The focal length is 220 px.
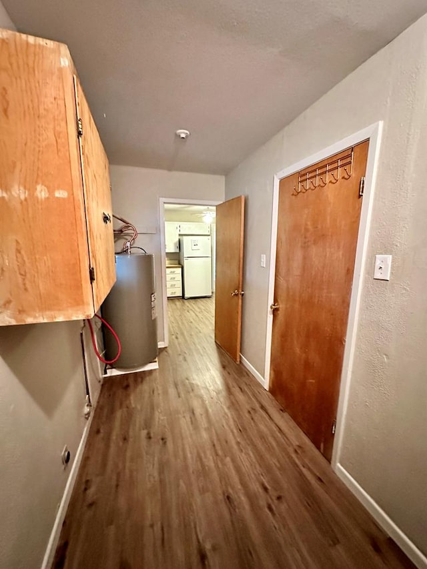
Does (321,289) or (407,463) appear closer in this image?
(407,463)

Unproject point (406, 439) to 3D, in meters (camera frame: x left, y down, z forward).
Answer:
(-0.90, 0.72, 1.02)

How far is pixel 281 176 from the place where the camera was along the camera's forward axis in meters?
1.81

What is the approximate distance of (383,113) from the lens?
1057 mm

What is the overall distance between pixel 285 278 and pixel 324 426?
1089 millimetres

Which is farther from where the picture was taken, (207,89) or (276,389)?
(276,389)

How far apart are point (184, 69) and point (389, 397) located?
6.57ft

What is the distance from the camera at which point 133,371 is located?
2.53m

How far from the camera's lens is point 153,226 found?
9.11ft

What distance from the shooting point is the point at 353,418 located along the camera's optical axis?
1.28 meters

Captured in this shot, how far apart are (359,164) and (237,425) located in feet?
6.45

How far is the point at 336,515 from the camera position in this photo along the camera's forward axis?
1.19 metres

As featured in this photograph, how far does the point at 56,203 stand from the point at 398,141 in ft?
4.69

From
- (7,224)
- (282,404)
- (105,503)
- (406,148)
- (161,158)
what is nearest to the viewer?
(7,224)

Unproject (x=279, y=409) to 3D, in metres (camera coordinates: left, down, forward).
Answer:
(-0.59, 1.11, 1.96)

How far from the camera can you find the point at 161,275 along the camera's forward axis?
9.54 ft

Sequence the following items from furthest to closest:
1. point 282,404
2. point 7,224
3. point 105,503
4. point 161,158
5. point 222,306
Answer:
point 222,306 > point 161,158 > point 282,404 > point 105,503 > point 7,224

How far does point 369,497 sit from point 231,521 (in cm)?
76

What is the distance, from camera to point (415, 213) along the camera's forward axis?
37.6 inches

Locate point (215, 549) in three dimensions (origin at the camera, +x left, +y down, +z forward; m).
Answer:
(-0.01, 1.27, 1.05)

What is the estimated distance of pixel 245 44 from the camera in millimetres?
1034

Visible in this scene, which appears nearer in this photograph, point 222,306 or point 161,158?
point 161,158

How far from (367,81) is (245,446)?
2.32 meters
